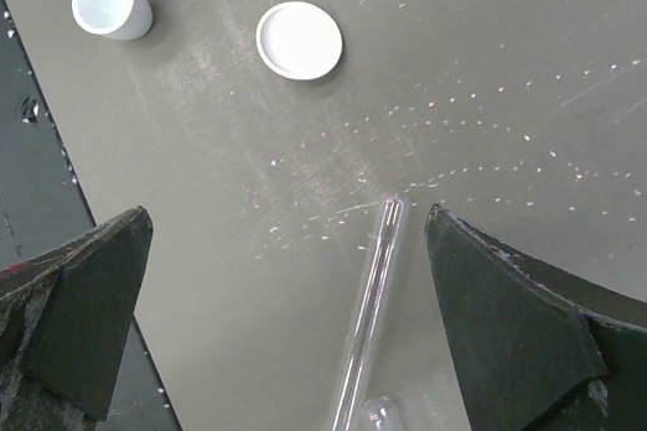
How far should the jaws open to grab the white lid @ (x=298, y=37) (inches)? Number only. 2.0
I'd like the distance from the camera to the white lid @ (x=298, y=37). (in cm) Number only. 30.0
